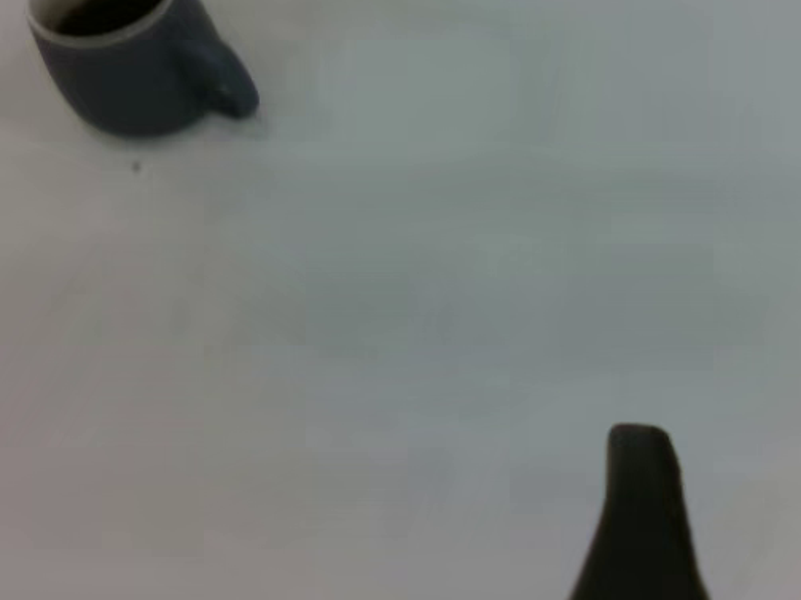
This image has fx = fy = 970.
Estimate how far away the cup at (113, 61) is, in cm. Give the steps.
True span ≈ 9.7 cm
Edge pixels: (62, 95), (202, 5)
Span in pixels = √((202 − 62)² + (95 − 5)²) = 166 px
Distance = focal length × true span / span in pixels = 970 × 9.7 / 166 = 56.7 cm
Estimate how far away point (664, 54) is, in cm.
61.1
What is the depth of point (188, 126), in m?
0.582
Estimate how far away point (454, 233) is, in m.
0.546
